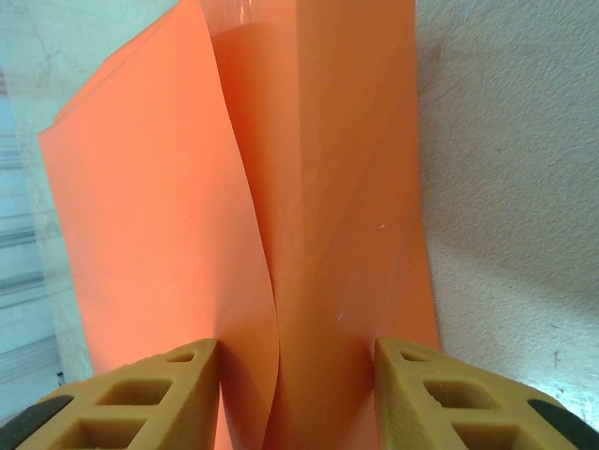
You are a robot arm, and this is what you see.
Q: What's the camera's distance to pixel (x=64, y=249)?
A. 25.0 centimetres
B. 44.3 centimetres
C. 14.1 centimetres
A: B
Q: What's the range from the camera to pixel (x=312, y=167)?
A. 7.0 centimetres
B. 2.4 centimetres
C. 4.1 centimetres
A: A
Q: Please determine how far apart pixel (x=230, y=174) and pixel (x=559, y=36) are.
A. 8.6 centimetres
B. 5.8 centimetres
A: A
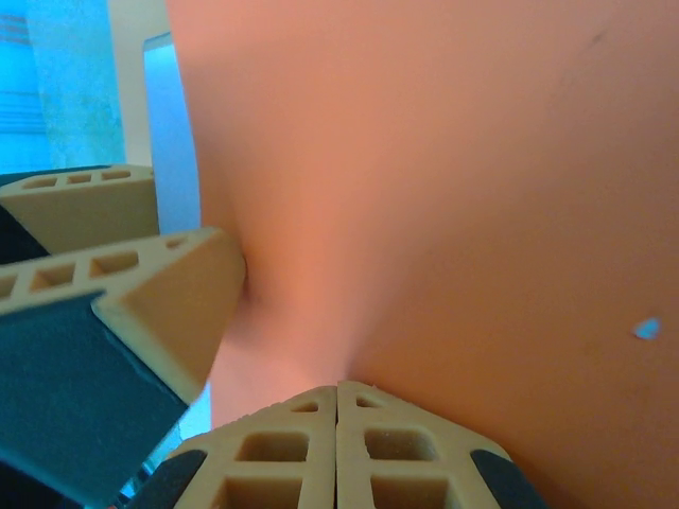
Q: What's the camera's distance to pixel (x=457, y=199)?
A. 11.8 centimetres
B. 20.7 centimetres
C. 36.3 centimetres
D. 6.7 centimetres
A: D
Q: What's the range from the camera to pixel (x=255, y=312)?
A. 6.6 centimetres
B. 3.8 centimetres
C. 11.5 centimetres
D. 20.2 centimetres
A: C
Q: Please determine how far apart pixel (x=228, y=181) and pixel (x=163, y=399) are.
A. 5.5 centimetres
B. 2.8 centimetres
C. 1.4 centimetres
A: A
